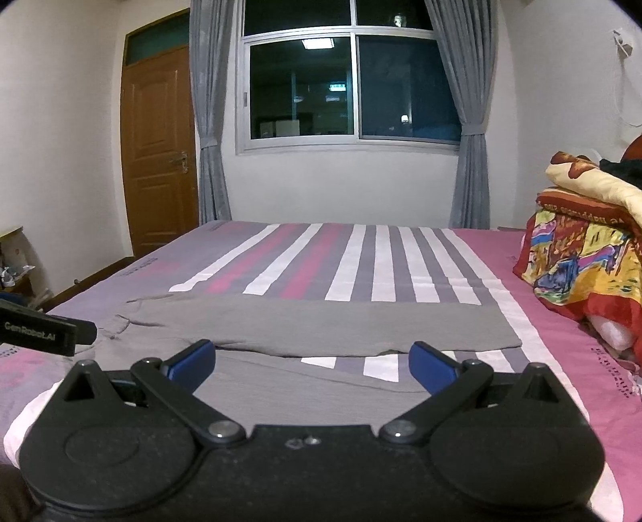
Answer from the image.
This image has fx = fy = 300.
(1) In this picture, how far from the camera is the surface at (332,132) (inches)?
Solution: around 77 in
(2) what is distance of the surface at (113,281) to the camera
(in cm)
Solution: around 78 cm
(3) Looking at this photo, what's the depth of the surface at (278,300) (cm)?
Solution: around 68 cm
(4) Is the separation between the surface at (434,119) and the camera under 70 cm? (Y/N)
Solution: N
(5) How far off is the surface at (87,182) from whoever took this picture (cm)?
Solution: around 179 cm
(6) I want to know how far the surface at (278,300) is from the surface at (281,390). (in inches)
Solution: around 12 in
